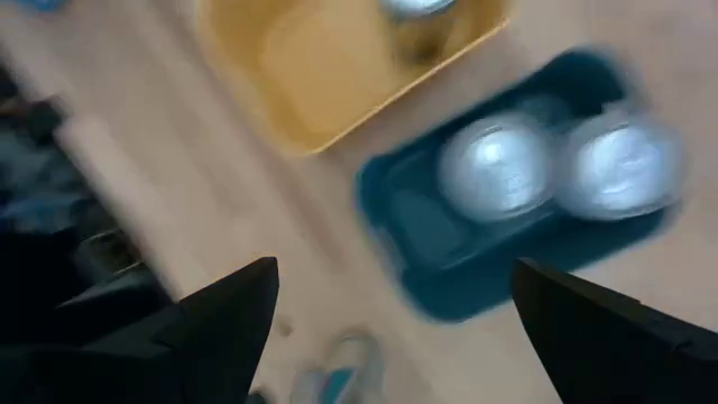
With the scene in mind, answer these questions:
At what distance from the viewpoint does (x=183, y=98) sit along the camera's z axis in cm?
35.3

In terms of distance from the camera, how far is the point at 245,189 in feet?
1.188

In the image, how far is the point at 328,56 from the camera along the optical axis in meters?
0.329

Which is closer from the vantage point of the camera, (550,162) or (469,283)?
(550,162)

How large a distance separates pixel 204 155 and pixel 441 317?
0.269 m

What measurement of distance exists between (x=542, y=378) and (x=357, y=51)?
0.365 metres

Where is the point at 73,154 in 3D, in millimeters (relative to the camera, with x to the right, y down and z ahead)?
(-300, -53, 377)

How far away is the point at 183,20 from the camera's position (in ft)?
1.116

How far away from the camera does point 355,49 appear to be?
0.326 metres

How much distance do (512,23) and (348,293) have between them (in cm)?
29.0

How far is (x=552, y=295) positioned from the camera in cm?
8.6

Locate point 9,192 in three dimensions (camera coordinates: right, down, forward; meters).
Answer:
(-1.126, -0.039, 1.158)

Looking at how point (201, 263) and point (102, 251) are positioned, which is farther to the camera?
point (201, 263)

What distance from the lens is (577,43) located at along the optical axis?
30.7 centimetres

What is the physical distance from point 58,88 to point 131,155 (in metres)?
0.100

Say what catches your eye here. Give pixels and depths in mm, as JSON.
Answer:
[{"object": "blue tray", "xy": [493, 242], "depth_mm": 337}]

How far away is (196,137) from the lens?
359mm

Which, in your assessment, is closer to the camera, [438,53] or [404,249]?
[438,53]
